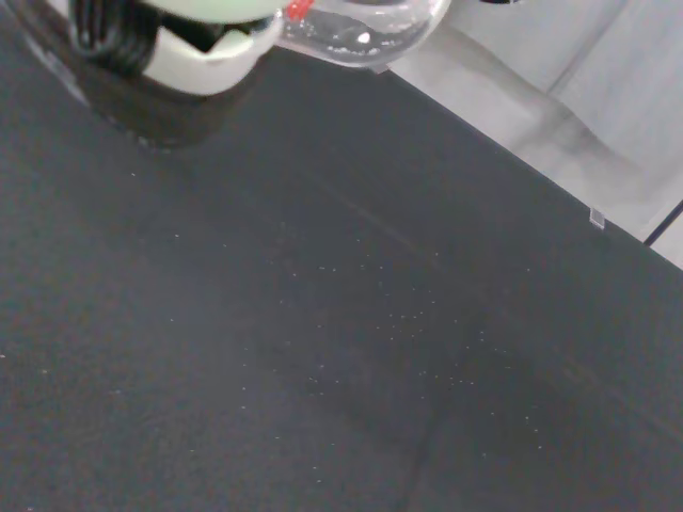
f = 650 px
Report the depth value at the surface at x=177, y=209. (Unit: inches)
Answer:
about 14.8 in
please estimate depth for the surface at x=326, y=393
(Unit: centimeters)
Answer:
about 32.5 cm
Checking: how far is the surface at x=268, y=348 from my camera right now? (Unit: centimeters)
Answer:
about 32.9 cm
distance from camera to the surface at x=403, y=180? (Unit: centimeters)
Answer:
about 54.7 cm
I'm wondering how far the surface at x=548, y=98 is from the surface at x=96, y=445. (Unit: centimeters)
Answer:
about 77.8 cm
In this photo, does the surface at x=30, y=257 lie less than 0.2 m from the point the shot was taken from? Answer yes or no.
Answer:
no
